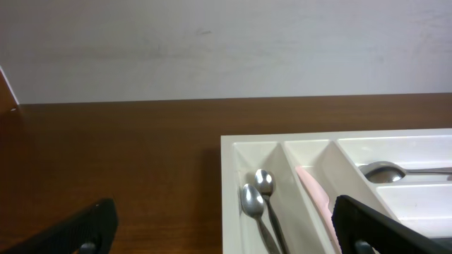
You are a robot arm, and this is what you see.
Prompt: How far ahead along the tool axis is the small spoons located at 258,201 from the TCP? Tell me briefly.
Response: Around 151 mm forward.

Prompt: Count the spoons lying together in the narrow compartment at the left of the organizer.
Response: Two spoons

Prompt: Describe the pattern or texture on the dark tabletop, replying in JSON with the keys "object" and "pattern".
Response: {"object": "tabletop", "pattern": "wood grain"}

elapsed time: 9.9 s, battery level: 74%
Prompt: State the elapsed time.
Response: 9.9 s

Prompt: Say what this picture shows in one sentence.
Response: A white divided organizer holding spoons and a pink item sits on a dark wooden table against a pale wall, with black gripper fingers at the lower edge.

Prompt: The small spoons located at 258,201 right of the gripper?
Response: Yes

